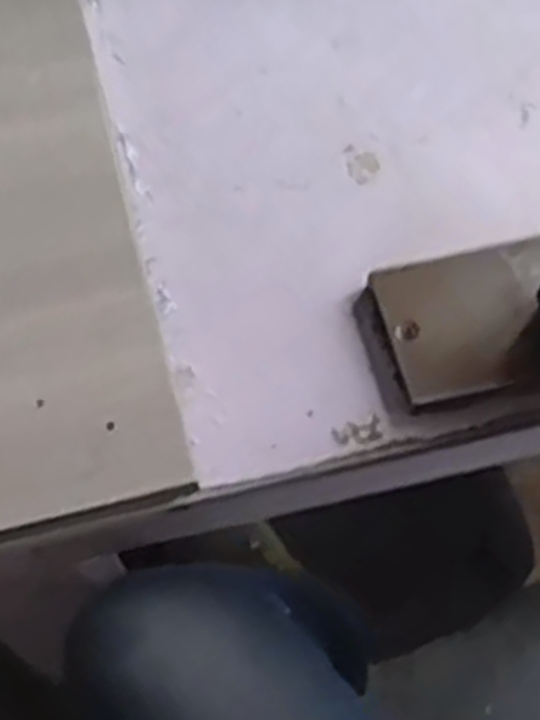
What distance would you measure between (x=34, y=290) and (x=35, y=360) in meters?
0.042

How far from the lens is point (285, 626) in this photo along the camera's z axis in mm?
586

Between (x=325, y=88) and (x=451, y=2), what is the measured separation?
101 millimetres

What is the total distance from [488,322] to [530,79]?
173 millimetres

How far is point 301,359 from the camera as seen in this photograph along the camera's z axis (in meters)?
0.557

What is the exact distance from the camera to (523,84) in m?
0.636

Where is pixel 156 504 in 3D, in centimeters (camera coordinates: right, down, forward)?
(-5.5, 6.9, 50.5)

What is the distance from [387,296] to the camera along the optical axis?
55.5cm

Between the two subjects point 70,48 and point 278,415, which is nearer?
point 278,415

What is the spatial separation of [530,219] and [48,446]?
0.283m

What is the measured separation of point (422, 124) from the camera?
0.625 meters

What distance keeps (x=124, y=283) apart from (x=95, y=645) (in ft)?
0.609

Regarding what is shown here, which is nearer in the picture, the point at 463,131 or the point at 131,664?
the point at 131,664

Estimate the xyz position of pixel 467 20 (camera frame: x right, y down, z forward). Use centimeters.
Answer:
(12.0, -20.7, 66.0)

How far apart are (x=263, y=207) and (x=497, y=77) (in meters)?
0.163

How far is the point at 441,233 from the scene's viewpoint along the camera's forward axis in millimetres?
585

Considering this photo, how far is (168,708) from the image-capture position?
518 millimetres

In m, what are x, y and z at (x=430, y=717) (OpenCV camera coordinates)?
(0.173, 0.386, 1.139)

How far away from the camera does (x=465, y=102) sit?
630 millimetres

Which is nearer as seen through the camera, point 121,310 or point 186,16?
point 121,310

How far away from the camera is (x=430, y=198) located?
0.599m
